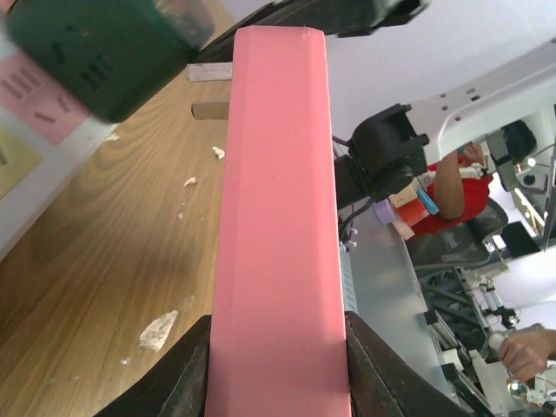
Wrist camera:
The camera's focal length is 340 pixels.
How far back from the lens is the point at (523, 36)?
1: 1090 millimeters
2: 339 millimeters
3: 608 millimeters
4: 1953 millimeters
Answer:
3
the point at (162, 203) vs the point at (388, 353), which is further away
1: the point at (162, 203)
2: the point at (388, 353)
Answer:
1
Compute the depth of the point at (525, 280) in camera coordinates.
1: 2020 millimeters
2: 3292 millimeters
3: 1240 millimeters
Answer:
2
Estimate how far from the lens the point at (195, 20) is.
1: 319 millimeters
2: 74 millimeters
3: 153 millimeters
4: 35 millimeters
Answer:
3
So how far away from us is the point at (495, 281) in this picture?
1: 715 millimeters
2: 3374 millimeters
3: 1553 millimeters
Answer:
2
Estimate the camera's range to the point at (261, 288).
1: 132 millimeters
2: 213 millimeters
3: 346 millimeters
4: 81 millimeters
Answer:
4
Measure the point at (261, 288) to the point at (525, 280), straight line.
1: 4078 millimeters
2: 2474 millimeters
3: 6720 millimeters
4: 1501 millimeters
Answer:
1
Could you tell me how far apart the point at (388, 353) and the point at (162, 203) really are?
1: 628 millimeters
2: 96 millimeters
3: 336 millimeters
4: 179 millimeters
Answer:
4
